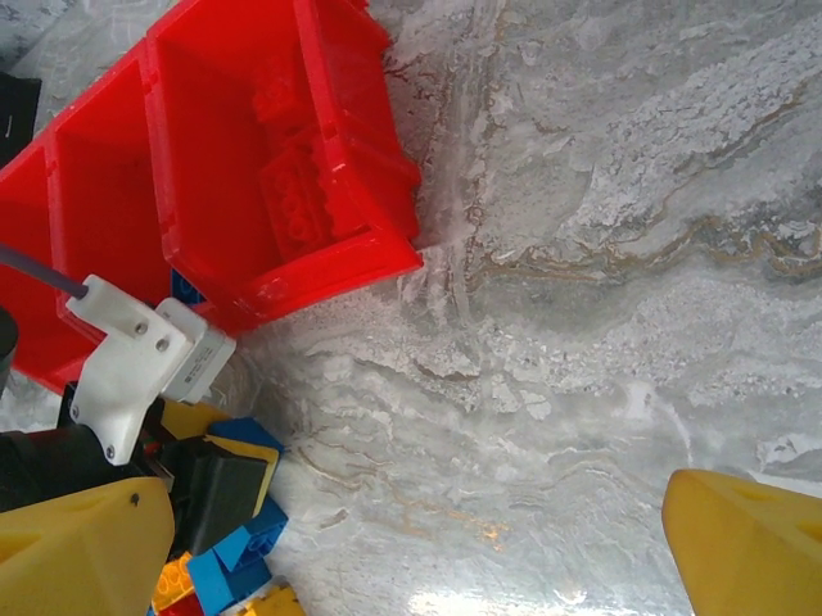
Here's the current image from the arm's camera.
Am I closer to the tray at (373, 155) or to the blue lego at (245, 430)?
A) the tray
B) the blue lego
Answer:
A
